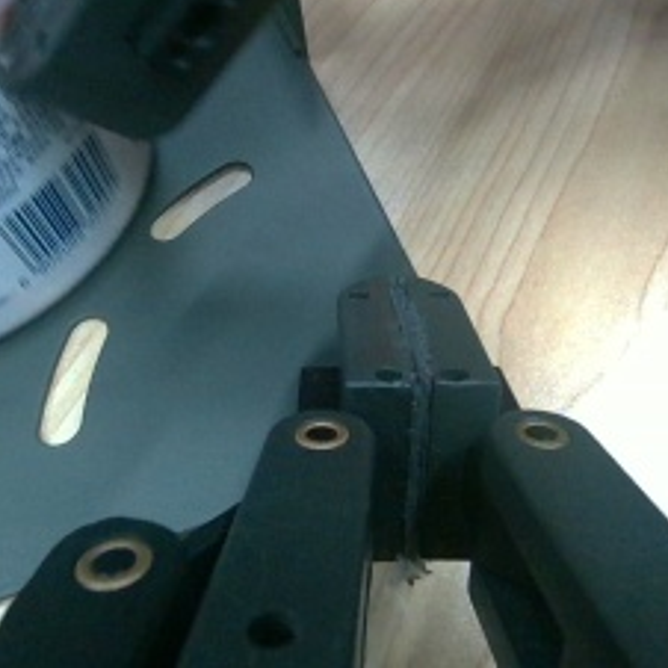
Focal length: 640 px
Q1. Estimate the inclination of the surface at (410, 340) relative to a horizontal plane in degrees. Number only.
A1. 33

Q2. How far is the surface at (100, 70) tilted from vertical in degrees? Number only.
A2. 3

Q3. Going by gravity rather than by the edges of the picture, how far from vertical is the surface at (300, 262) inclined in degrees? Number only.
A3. 89

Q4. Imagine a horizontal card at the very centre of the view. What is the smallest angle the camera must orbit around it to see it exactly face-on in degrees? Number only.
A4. 29

